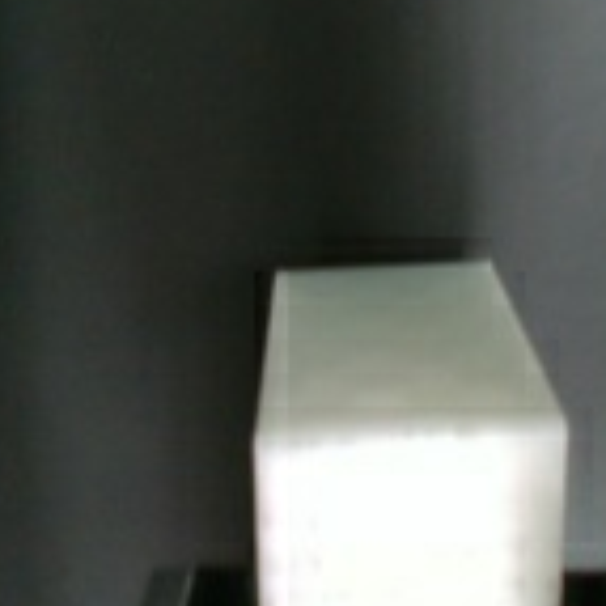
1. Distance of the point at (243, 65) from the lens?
approximately 12.8 centimeters
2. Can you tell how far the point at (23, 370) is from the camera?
approximately 13.9 centimeters
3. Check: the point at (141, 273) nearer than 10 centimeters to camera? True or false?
false
